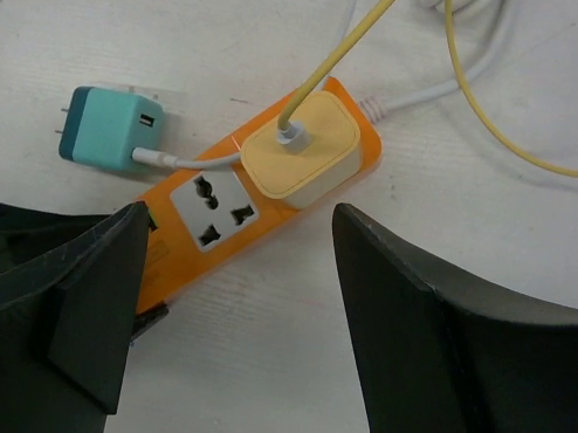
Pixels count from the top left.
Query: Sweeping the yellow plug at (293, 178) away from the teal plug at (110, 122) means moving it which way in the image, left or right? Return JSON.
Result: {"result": "right"}
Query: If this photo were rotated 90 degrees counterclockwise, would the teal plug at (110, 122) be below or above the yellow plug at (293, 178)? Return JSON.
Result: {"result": "below"}
